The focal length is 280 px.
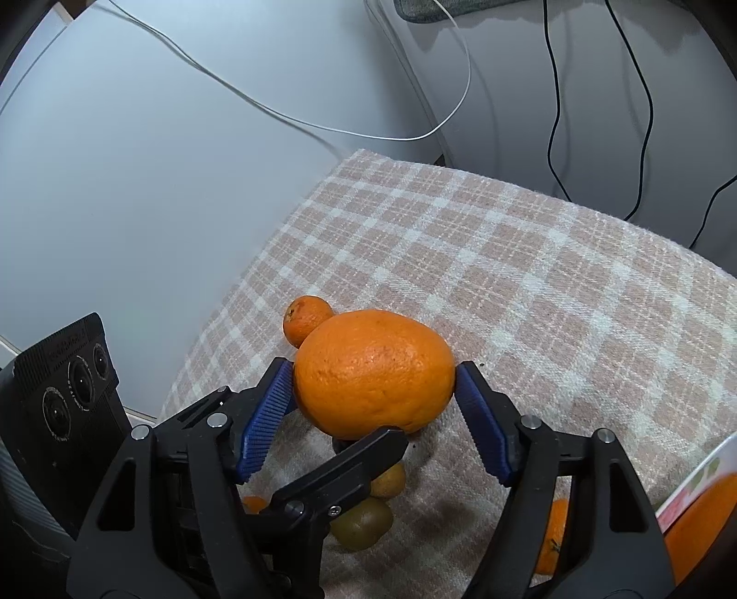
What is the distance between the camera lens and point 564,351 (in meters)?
0.12

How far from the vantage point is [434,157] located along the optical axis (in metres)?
0.45

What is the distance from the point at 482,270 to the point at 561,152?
0.919 feet

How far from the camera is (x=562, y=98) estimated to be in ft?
0.71

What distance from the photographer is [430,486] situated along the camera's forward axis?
0.12 metres

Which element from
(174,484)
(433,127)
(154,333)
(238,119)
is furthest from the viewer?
(433,127)

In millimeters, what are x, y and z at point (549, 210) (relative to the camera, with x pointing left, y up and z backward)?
(-123, 56, -162)

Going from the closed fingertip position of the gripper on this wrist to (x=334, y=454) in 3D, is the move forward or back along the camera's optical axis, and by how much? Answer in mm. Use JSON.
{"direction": "forward", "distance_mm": 23}

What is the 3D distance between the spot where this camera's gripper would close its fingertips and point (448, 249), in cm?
10.3

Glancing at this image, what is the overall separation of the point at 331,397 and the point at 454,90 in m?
0.42

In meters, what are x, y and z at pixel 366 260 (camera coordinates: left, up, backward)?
(0.003, 0.024, -0.220)

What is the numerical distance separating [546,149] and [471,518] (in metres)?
0.41

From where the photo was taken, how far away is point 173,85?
16.7 cm

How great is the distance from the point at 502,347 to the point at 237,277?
0.931ft

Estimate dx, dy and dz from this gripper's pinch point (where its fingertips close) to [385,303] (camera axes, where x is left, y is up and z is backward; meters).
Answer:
(-0.009, 0.028, -0.062)

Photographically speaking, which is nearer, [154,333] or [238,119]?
[238,119]

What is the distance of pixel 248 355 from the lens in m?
0.23

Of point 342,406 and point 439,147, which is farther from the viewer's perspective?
point 439,147

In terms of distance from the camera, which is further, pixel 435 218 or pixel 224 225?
pixel 224 225

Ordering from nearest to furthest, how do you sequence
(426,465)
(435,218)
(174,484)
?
(174,484), (426,465), (435,218)

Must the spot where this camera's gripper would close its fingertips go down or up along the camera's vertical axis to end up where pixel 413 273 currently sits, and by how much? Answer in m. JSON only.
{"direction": "up", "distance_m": 0.049}

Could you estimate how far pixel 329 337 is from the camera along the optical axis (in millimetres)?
110

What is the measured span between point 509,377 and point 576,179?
0.34 meters

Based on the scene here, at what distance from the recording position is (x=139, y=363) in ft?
0.82

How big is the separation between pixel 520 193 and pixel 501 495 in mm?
196

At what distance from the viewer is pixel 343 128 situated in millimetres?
319

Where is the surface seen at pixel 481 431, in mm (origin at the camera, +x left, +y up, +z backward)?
(-37, -47, -81)
